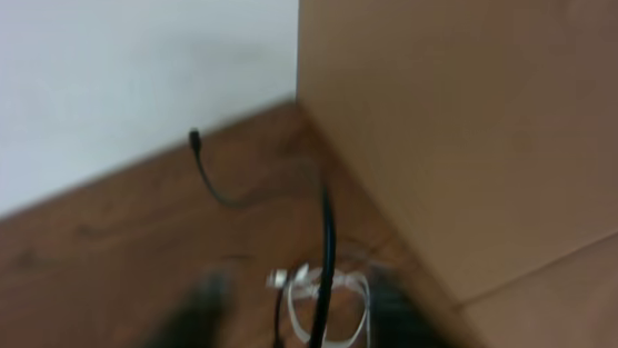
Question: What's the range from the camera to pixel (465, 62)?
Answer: Close to 309 mm.

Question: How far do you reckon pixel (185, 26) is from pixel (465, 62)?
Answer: Just about 313 mm.

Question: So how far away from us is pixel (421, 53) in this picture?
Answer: That's 344 mm.

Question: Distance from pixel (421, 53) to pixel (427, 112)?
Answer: I get 59 mm.

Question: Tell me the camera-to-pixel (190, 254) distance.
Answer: 479 mm or so.

